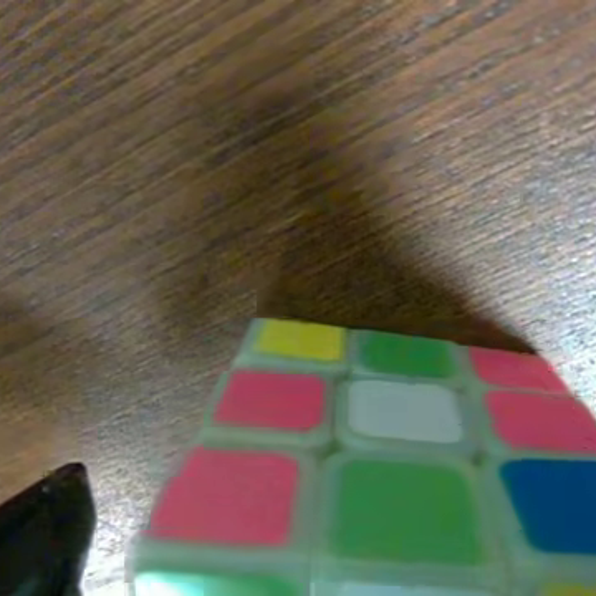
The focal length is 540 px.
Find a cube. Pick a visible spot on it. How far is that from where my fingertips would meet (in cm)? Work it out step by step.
Where the fingertips would meet: pixel (303, 493), depth ≈ 9.5 cm
Cube: pixel (270, 413), depth ≈ 7.5 cm
Ahead = object depth − fingertip depth = 7.5 − 9.5 = -2.0 cm
Right of the fingertips ≈ -0.5 cm
Down from the fingertips ≈ -1.9 cm
Distance = √(ahead² + right² + down²) = √((-2.0)² + (-0.5)² + (-1.9)²) = 2.8 cm
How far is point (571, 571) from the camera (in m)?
0.054
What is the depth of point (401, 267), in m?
0.099
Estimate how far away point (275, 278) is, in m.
0.101
